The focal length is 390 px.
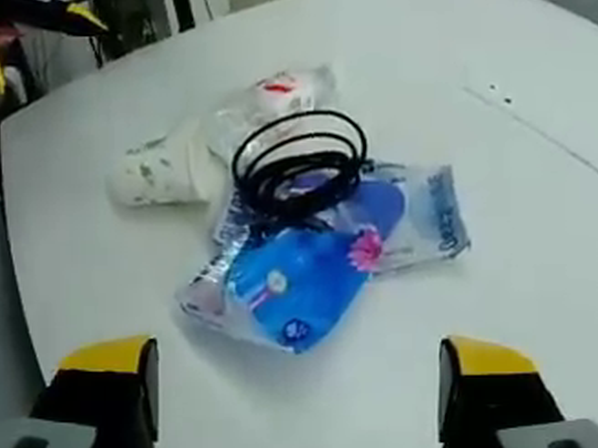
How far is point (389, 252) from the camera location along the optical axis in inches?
11.97

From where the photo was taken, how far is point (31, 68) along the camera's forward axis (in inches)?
56.73

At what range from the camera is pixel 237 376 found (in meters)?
0.256

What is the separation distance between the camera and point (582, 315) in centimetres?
25.6

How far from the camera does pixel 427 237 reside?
0.305 m

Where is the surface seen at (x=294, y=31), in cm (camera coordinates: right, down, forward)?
(-0.6, -31.7, 58.2)

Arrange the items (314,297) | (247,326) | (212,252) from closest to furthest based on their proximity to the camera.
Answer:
(247,326) → (314,297) → (212,252)

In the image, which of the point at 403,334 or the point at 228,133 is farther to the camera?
the point at 228,133

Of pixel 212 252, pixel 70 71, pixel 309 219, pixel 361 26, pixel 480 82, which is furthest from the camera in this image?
pixel 70 71

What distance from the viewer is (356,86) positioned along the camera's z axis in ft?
1.542

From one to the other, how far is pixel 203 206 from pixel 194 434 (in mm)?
206

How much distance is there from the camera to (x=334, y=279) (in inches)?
10.77

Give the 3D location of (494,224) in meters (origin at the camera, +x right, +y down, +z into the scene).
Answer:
(0.180, 0.005, 0.323)

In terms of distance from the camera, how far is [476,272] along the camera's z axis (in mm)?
295

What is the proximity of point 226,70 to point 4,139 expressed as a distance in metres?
0.370

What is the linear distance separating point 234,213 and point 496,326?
0.767ft

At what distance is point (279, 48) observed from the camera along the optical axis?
54.7cm

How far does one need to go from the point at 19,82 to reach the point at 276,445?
1.250 meters

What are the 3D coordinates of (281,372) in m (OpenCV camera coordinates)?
(-0.011, 0.105, 0.257)

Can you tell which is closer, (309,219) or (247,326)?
(247,326)

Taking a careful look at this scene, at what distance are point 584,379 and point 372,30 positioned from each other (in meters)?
0.583

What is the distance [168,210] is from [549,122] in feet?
1.527
